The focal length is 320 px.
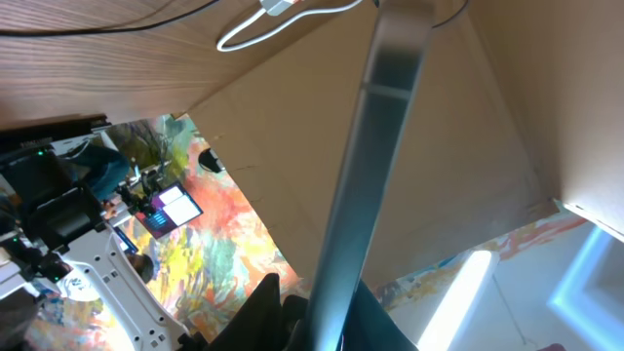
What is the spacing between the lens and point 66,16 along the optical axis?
25.6 centimetres

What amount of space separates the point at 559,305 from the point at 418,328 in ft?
3.94

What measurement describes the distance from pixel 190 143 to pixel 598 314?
3587mm

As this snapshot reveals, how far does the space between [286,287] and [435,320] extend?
1.39 metres

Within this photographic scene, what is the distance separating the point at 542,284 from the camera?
2.73 metres

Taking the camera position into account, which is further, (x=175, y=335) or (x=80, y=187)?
(x=80, y=187)

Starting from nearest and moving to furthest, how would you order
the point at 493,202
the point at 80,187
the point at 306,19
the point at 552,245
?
the point at 80,187, the point at 306,19, the point at 493,202, the point at 552,245

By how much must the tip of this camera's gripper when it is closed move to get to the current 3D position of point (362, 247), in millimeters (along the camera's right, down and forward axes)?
(11, -19, -31)

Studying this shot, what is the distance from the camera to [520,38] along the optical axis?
0.65 metres

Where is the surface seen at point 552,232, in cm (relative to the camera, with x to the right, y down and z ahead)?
(213.9, 49.9, 279.0)

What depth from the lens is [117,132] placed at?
2205 mm

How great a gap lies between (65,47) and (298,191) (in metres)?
0.71

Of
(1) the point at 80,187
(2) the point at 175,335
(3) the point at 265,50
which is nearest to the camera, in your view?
(2) the point at 175,335

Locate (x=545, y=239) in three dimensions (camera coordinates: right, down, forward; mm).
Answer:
(2083, 561, 2798)

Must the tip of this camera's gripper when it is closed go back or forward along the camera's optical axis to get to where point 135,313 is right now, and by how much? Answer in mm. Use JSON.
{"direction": "forward", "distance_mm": 318}

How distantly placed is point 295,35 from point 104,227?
58.6 centimetres

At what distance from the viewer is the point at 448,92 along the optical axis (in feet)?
2.71

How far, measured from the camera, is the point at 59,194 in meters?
0.43

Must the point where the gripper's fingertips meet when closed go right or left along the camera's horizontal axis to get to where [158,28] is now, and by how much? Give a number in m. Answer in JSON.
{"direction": "left", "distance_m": 0.176}

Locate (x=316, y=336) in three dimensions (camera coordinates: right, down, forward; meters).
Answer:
(0.001, 0.036, 0.070)

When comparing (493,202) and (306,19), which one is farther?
(493,202)

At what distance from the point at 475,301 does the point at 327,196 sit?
2.62 m

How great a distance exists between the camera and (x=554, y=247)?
276.2 cm

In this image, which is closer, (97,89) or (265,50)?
(97,89)

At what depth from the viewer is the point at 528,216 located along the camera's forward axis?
0.91 metres

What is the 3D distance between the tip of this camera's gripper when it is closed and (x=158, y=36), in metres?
0.39

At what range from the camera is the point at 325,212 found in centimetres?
96.3
